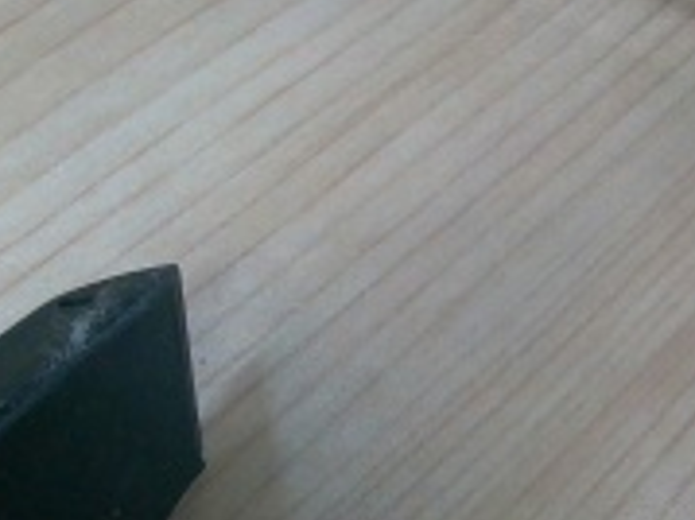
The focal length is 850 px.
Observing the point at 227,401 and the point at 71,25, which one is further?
the point at 71,25

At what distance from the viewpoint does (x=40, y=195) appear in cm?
12.1

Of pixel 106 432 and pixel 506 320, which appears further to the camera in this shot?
pixel 506 320

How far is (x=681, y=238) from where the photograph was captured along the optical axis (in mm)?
102

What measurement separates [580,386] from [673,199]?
0.094ft

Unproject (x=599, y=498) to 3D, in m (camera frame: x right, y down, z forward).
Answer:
(0.028, 0.027, 0.090)

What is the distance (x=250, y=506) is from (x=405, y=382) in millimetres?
22

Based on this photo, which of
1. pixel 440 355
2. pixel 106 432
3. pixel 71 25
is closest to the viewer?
pixel 106 432

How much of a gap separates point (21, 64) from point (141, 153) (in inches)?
1.00

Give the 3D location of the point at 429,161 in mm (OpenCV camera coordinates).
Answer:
(11, -13, 113)

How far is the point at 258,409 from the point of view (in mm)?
102

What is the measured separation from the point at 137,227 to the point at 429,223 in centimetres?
3.8

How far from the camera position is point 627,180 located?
0.351 ft

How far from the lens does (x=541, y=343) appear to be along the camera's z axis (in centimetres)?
9.9

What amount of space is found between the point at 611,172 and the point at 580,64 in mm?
18

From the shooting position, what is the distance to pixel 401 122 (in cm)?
11.7

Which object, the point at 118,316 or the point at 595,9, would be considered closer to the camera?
the point at 118,316

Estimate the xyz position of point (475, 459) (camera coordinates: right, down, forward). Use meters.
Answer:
(0.015, 0.023, 0.095)

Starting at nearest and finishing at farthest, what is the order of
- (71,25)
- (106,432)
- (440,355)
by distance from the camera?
(106,432) < (440,355) < (71,25)

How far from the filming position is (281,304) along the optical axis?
0.354 ft

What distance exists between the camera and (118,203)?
0.119m

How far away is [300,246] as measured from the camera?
111 millimetres

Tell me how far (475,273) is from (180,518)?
44 mm
